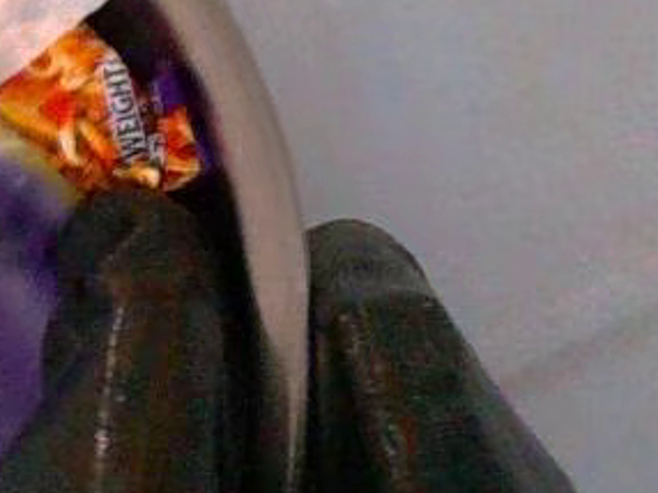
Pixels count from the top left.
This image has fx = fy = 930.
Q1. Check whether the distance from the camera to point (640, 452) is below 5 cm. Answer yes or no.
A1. No.

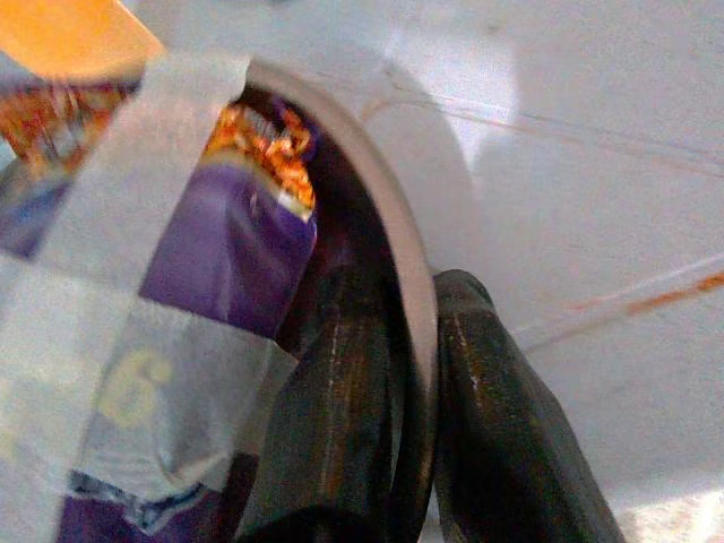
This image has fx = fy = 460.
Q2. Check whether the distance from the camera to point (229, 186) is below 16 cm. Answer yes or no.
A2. Yes.

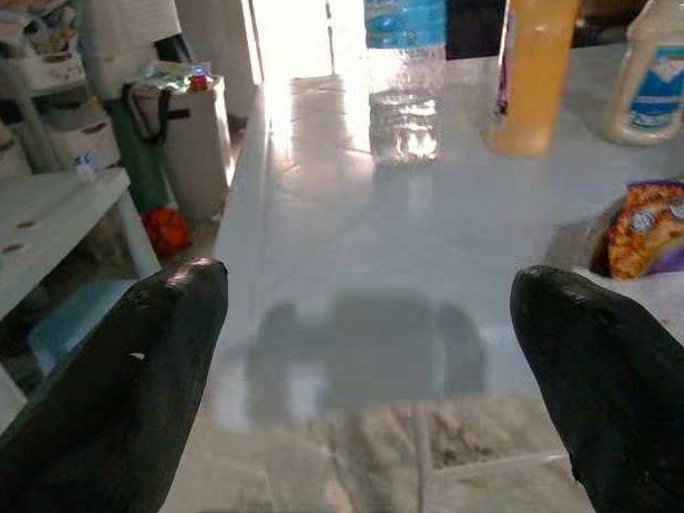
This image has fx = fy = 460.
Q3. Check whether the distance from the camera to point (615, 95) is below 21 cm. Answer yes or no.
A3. No.

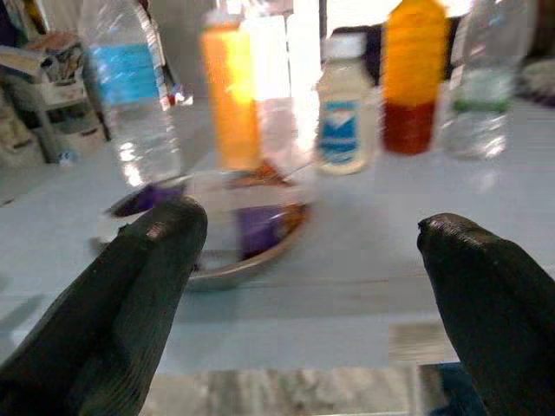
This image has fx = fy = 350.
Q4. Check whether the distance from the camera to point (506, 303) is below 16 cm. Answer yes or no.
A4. Yes.

